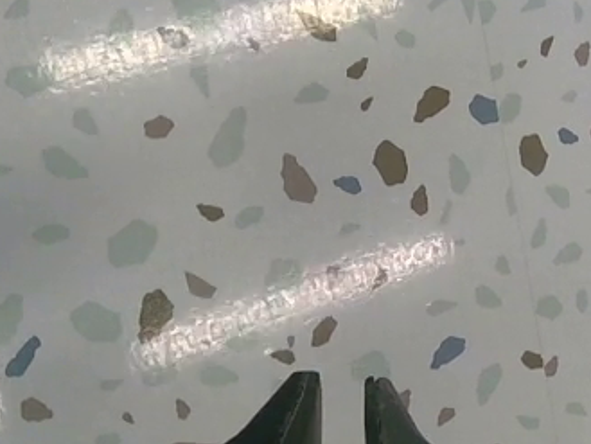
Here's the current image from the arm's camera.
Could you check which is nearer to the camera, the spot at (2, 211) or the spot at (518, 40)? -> spot at (2, 211)
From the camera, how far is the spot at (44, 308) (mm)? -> 253
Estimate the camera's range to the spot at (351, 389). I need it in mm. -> 293
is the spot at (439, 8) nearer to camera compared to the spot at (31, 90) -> No
